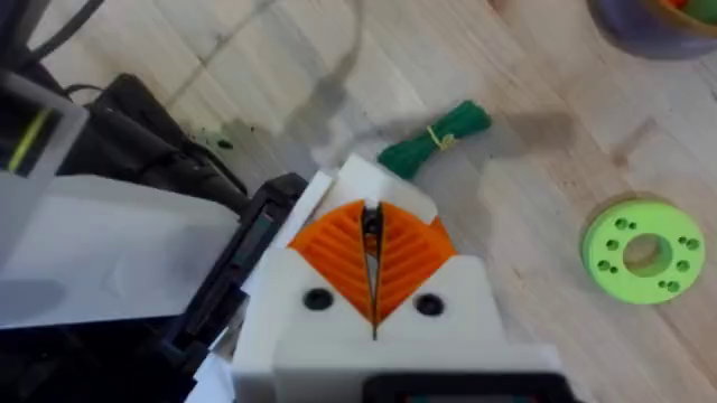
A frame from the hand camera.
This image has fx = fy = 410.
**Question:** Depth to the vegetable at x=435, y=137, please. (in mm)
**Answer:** The camera is 346 mm from the vegetable at x=435, y=137.

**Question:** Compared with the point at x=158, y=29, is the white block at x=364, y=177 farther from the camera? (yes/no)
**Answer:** No.

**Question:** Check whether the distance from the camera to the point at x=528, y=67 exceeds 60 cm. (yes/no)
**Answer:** No.

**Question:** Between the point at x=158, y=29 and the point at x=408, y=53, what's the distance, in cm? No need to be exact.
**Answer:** That's roughly 24 cm.

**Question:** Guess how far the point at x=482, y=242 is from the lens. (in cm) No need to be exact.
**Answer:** The camera is 38 cm from the point at x=482, y=242.

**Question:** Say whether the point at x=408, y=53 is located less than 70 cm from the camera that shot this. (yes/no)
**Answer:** Yes.

